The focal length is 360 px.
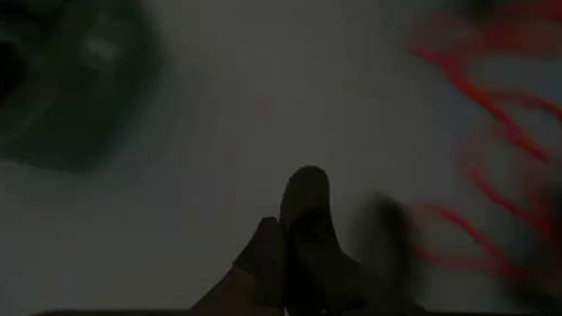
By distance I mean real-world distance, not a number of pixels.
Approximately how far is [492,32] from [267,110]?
0.146m

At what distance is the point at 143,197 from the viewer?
0.704 ft

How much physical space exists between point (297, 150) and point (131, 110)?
11.2cm

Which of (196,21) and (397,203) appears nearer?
(397,203)

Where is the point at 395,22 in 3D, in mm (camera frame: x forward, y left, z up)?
(242, -73, 87)

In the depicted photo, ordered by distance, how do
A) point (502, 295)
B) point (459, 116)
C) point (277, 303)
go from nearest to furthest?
point (277, 303), point (502, 295), point (459, 116)

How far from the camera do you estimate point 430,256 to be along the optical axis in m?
0.191

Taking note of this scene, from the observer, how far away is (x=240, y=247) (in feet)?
0.656

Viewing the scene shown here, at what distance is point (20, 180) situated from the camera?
0.739 ft

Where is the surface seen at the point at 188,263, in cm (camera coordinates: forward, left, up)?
(19.9, 5.3, -6.0)

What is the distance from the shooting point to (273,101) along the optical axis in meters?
0.230

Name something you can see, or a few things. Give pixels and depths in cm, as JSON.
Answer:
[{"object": "teal basket", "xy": [9, 73], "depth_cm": 24.1}]

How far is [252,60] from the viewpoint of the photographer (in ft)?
0.792

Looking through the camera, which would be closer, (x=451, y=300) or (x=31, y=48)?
(x=451, y=300)

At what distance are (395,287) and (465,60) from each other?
14.3 centimetres

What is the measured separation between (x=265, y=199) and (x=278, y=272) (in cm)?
13.7

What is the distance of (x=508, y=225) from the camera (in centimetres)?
19.4

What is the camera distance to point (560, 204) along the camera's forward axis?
19.6 centimetres
